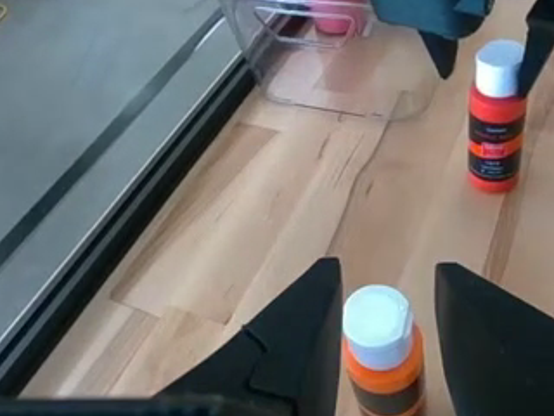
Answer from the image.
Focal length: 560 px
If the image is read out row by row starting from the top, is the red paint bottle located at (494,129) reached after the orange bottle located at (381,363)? no
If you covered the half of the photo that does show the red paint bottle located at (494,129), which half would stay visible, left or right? left
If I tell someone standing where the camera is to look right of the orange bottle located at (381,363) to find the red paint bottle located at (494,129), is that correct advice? yes
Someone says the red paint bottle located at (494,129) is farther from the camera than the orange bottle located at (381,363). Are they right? yes
